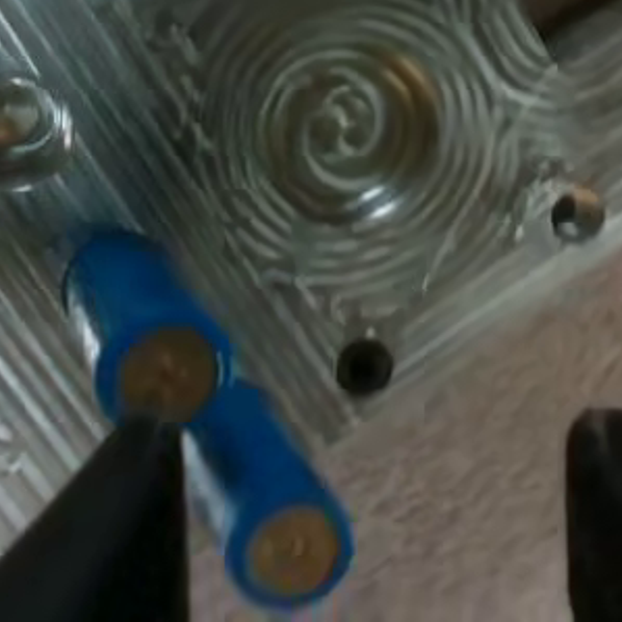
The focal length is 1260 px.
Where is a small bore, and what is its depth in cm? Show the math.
Pixel: (367, 360)
Edge pixels: (364, 340), (364, 396)
Span in pixels = 396 - 340 = 56 px
True span ≈ 1.0 cm
Distance from the camera = focal length * true span / span in pixels = 1260 * 1.0 / 56 = 22.5 cm
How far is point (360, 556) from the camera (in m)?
0.29
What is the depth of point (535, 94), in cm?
21.9
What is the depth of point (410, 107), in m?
0.21
